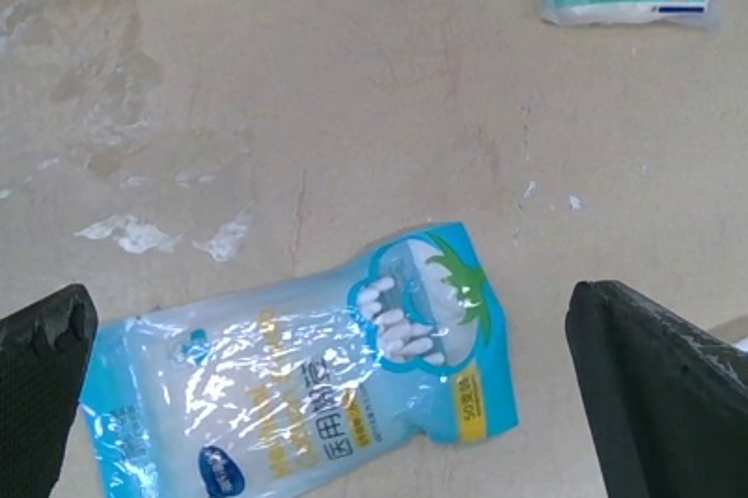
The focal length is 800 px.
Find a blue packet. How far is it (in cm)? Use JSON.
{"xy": [258, 387], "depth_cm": 32.0}
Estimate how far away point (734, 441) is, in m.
0.092
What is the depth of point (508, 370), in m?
0.342
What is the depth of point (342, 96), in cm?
36.3
